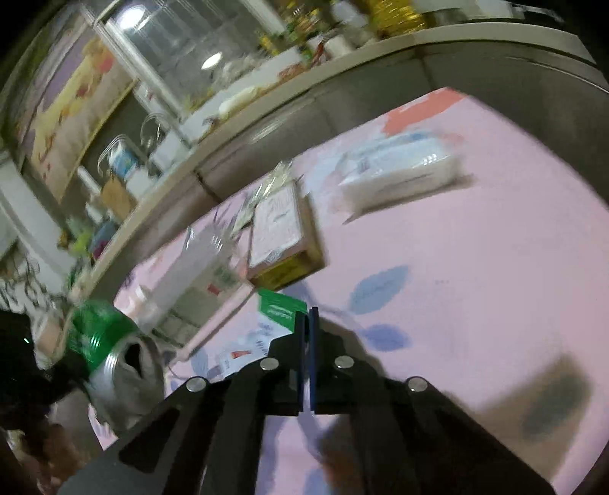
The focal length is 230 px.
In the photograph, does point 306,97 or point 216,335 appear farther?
point 306,97

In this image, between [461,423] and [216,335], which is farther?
[216,335]

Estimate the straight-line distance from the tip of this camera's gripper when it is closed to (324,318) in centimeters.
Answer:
2.1

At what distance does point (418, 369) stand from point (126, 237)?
87.5cm

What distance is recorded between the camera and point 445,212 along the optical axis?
14.0cm

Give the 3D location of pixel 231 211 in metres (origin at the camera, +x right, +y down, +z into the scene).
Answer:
(-0.127, -0.081, 0.377)

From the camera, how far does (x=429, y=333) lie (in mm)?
105

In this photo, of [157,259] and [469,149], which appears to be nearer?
[469,149]

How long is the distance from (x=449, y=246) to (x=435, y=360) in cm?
7.0

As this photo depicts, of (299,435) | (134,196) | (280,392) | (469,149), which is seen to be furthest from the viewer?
(134,196)

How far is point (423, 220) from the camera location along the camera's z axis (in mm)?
148

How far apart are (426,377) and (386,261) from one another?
7.9 centimetres

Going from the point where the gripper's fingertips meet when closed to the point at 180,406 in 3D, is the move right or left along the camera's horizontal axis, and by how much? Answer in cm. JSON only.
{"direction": "left", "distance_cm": 4.1}

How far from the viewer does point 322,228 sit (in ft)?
0.677

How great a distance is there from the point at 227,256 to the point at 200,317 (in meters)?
0.067

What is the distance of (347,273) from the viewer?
0.160 metres

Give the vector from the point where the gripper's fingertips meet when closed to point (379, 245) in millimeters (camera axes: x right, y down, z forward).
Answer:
(50, -46, 29)

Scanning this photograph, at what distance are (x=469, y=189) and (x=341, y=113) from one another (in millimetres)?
526

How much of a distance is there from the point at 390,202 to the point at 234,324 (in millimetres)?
168

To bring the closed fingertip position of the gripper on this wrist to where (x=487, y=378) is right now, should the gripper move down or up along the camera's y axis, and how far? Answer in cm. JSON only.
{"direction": "down", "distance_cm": 1.8}

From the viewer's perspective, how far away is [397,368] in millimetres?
103

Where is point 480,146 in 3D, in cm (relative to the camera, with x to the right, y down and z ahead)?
(15.9, -10.4, 15.1)

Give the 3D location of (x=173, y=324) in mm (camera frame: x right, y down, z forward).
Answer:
(-124, 60, 185)

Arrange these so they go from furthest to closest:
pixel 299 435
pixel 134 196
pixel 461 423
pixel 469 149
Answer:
1. pixel 134 196
2. pixel 469 149
3. pixel 299 435
4. pixel 461 423

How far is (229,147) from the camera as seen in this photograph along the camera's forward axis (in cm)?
54.8

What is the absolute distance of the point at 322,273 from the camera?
17.3 centimetres

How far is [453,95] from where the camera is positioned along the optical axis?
0.711 feet
